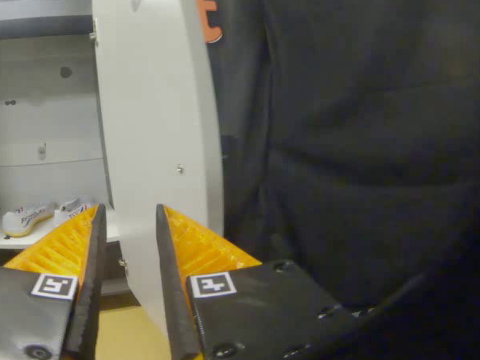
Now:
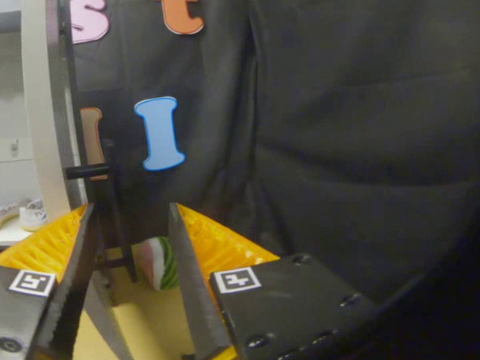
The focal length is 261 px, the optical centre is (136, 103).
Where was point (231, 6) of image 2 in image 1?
[248, 16]
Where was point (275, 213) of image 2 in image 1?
[288, 214]
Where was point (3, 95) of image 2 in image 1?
[32, 98]
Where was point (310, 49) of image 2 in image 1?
[323, 59]
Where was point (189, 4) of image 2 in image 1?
[209, 13]
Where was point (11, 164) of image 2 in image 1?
[38, 167]
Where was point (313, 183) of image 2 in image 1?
[324, 184]
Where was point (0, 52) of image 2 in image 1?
[29, 56]
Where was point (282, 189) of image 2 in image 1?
[294, 191]
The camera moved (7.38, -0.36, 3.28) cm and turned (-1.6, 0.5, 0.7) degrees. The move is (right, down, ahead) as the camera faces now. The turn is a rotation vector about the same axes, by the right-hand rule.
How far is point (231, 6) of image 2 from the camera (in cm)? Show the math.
In image 1: (248, 16)
Lens distortion: too large to triangulate
Depth by eye ≈ 93.6 cm
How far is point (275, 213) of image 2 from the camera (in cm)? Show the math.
In image 1: (288, 214)
Lens distortion: too large to triangulate
Depth by eye ≈ 81.1 cm
